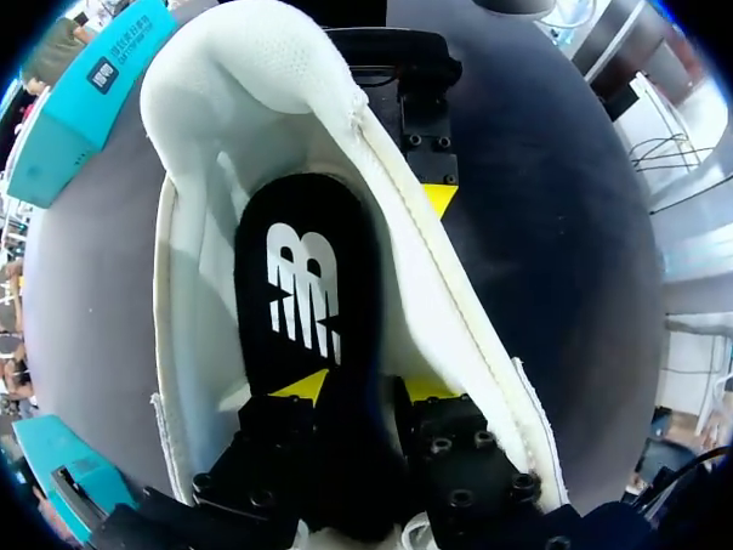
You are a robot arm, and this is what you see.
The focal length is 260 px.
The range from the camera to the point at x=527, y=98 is 0.156 metres.
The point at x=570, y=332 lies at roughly 0.132 metres from the camera.
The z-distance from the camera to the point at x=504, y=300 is 0.137 metres.
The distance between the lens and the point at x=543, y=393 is 0.128 metres.
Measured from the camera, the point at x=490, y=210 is 0.143 metres away.
